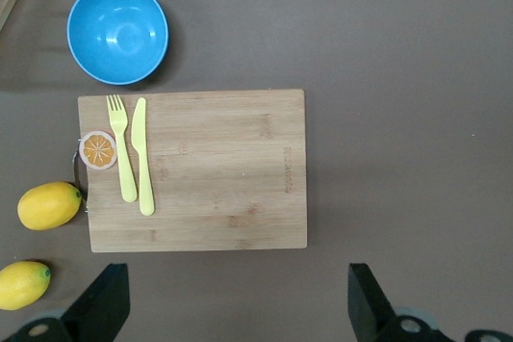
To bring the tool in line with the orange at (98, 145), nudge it left.
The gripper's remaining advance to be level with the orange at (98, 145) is 38.1 cm.
